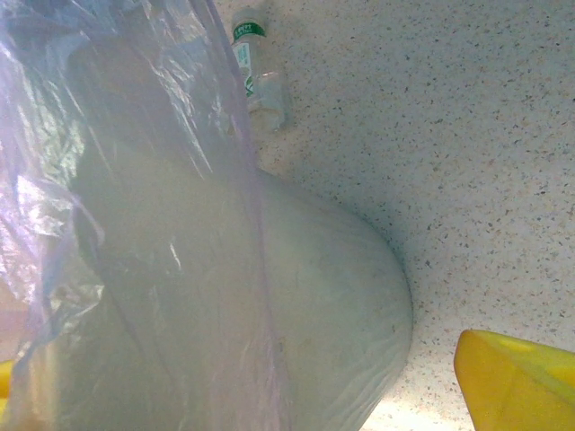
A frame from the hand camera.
Seen from the camera, the small green-labelled bottle at (256, 72) lies at a depth of 0.376 metres.
Seen from the camera, the point at (479, 60) lies at a depth of 0.305 metres.
Seen from the camera, the point at (530, 21) lies at a depth of 0.287 metres.
Seen from the camera, the point at (473, 183) lies at a depth of 0.297 metres.
Seen from the camera, the point at (295, 107) lies at a depth of 0.408 metres.
Seen from the camera, the point at (556, 255) lies at a depth of 0.260 metres.
Of the point at (459, 316) and the point at (310, 55), the lower depth value goes to the point at (459, 316).
